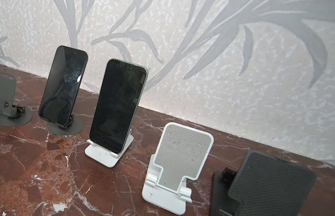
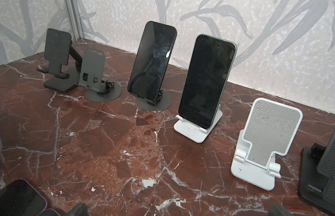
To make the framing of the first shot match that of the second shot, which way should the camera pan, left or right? Left
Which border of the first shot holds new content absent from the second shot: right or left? Right
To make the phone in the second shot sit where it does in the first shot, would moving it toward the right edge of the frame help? No
